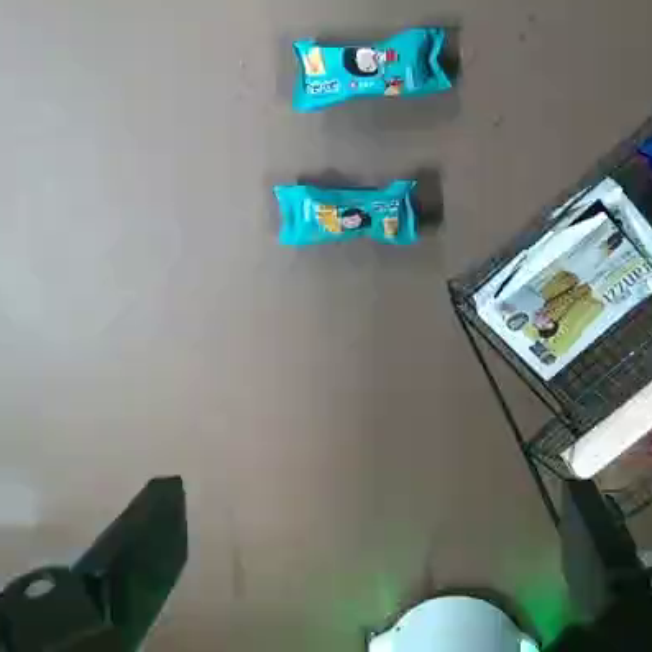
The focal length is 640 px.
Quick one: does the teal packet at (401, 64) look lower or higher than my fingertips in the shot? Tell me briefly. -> The teal packet at (401, 64) is higher in the shot.
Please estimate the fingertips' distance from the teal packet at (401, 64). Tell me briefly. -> Approximately 40.7 cm.
